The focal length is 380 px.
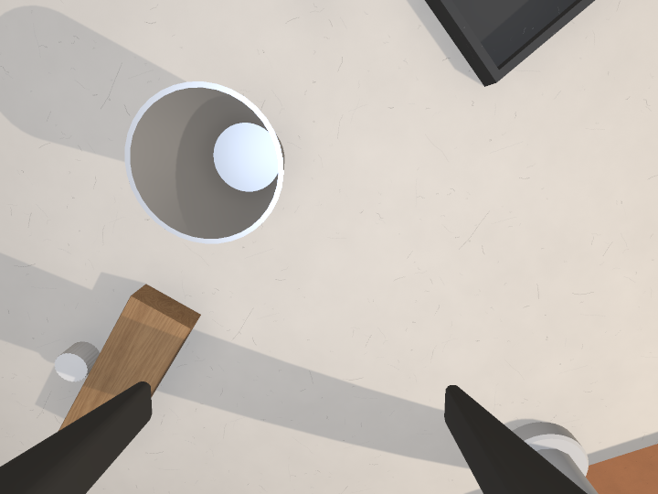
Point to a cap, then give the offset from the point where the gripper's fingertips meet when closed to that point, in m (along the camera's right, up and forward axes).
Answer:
(77, 361), offset (-0.230, -0.063, 0.246)

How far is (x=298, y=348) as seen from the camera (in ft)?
1.229

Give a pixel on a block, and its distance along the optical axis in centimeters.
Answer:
(135, 349), 34.3 centimeters

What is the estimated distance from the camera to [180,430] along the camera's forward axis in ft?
1.323

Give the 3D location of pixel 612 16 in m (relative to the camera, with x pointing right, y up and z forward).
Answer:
(0.220, 0.179, 0.292)

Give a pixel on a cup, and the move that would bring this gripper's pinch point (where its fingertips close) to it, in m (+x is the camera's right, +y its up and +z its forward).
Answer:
(204,162), offset (-0.091, 0.114, 0.193)

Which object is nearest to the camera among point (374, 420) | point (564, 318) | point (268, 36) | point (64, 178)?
point (268, 36)

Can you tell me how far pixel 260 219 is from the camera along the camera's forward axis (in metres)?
0.222

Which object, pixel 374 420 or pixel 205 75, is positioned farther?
pixel 374 420

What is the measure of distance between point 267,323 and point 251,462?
171 mm

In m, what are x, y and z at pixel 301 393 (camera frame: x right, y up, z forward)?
(-0.029, -0.152, 0.389)

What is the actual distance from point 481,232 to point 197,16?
0.297m

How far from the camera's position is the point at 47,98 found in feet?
1.026

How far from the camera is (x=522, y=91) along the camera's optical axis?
308 millimetres

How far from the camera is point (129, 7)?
294mm

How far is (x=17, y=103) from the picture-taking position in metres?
0.314

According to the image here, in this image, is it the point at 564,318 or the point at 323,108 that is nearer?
the point at 323,108

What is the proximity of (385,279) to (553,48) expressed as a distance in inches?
9.16

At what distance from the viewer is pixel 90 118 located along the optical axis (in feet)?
1.039

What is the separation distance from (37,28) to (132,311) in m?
0.239
